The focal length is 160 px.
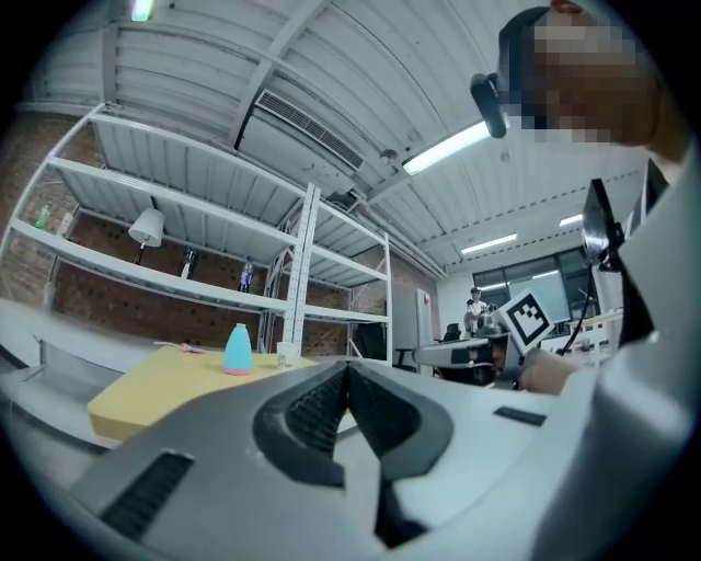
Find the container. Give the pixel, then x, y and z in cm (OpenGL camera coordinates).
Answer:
(237, 348), at (-31.0, -19.2, -38.7)

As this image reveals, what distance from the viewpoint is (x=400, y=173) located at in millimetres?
1929

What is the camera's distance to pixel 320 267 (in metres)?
1.49

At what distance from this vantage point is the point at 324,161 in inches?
60.66

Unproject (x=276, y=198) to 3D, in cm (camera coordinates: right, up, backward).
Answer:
(-59.0, 65.8, -120.3)

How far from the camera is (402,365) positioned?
1908mm

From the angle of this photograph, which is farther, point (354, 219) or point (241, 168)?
point (354, 219)

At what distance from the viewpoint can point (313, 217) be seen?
1.18 m

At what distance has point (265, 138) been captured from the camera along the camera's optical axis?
1229mm

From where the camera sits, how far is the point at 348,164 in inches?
63.34

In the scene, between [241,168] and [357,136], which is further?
[357,136]

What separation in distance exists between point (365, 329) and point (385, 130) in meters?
2.34

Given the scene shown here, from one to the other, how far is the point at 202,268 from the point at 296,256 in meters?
0.87

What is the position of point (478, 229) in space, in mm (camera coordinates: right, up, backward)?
(2540, 991, -2708)

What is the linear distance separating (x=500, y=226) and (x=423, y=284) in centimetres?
224.4

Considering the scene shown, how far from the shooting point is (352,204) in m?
2.27

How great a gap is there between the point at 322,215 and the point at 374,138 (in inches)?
45.96
